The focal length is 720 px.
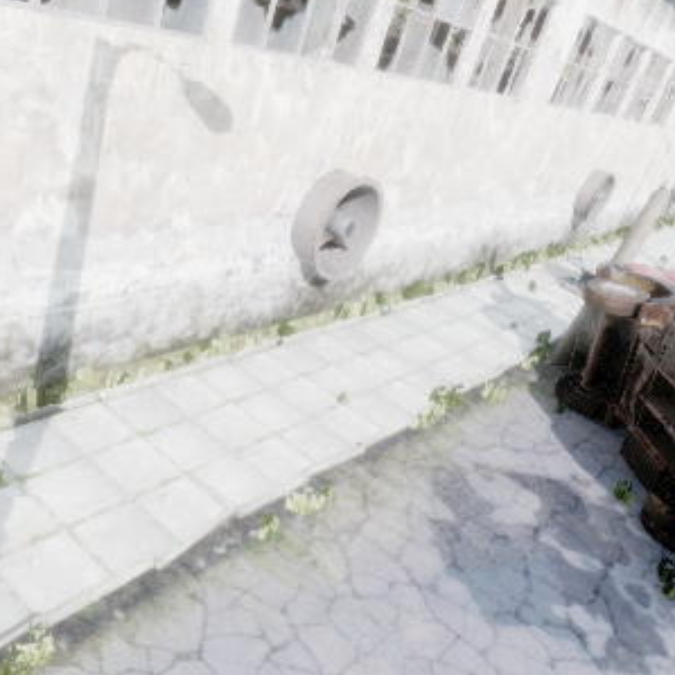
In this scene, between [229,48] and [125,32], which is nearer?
[125,32]

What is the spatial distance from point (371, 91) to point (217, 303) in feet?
16.8

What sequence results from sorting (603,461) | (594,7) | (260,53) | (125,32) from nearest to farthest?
1. (125,32)
2. (260,53)
3. (603,461)
4. (594,7)

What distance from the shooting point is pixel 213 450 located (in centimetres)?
1081

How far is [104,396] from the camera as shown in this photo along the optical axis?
36.2ft

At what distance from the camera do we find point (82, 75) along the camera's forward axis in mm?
8788

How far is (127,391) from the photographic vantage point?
1137 cm

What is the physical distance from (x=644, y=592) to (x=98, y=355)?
9078 mm

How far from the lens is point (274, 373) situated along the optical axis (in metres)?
13.5

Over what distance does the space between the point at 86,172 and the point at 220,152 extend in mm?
2560

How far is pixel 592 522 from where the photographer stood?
40.8 ft

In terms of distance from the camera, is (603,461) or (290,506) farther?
(603,461)

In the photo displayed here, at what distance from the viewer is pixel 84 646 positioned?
7.23 metres

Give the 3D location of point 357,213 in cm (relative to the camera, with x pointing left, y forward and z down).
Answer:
(-38, 1556, -269)

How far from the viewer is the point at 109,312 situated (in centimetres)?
1122

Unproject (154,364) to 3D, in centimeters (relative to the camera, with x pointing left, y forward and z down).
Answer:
(308, 1182, 44)

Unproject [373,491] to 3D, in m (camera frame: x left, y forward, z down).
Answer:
(-0.51, 11.22, 2.34)

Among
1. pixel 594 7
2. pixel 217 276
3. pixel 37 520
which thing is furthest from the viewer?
pixel 594 7

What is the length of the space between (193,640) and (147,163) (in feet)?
21.3

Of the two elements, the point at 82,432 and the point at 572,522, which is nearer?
the point at 82,432

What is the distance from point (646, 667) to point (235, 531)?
18.2 feet

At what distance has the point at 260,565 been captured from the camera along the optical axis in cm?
905

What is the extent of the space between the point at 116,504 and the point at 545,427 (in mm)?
9178
